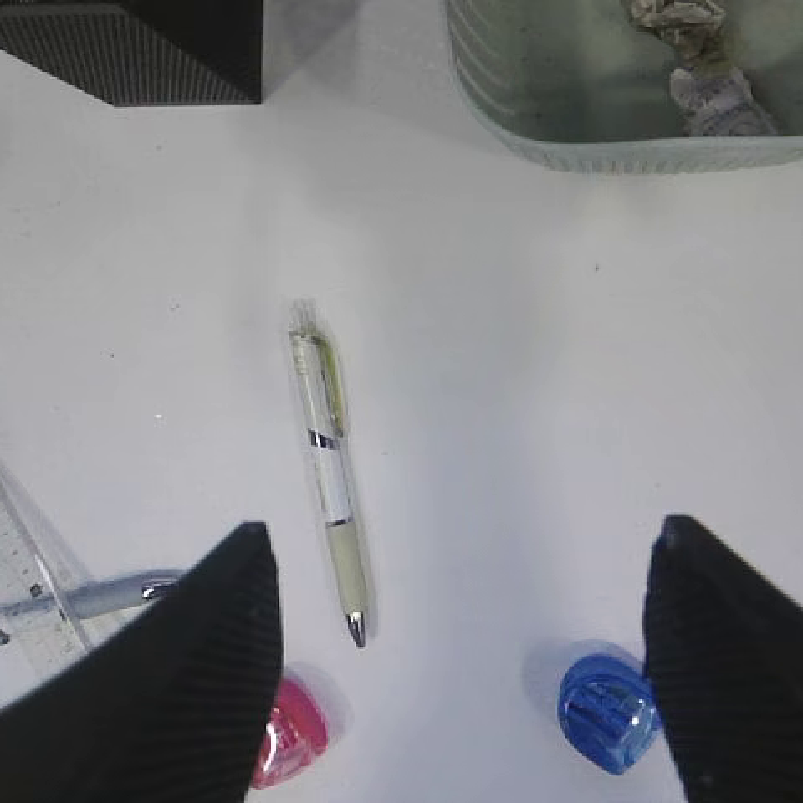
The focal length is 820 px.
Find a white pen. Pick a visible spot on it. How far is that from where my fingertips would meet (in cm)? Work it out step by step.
Where the fingertips would meet: at (457, 541), depth ~ 12.1 cm
White pen: at (315, 360), depth ~ 35.3 cm
Ahead = object depth - fingertip depth = 35.3 - 12.1 = 23.2 cm
Right of the fingertips ~ -6.3 cm
Down from the fingertips ~ -2.9 cm
Distance = sqrt(ahead**2 + right**2 + down**2) = sqrt(23.2**2 + (-6.3)**2 + (-2.9)**2) = 24.2 cm
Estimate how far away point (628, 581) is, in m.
0.340
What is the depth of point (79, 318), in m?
0.378
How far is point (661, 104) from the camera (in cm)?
33.4
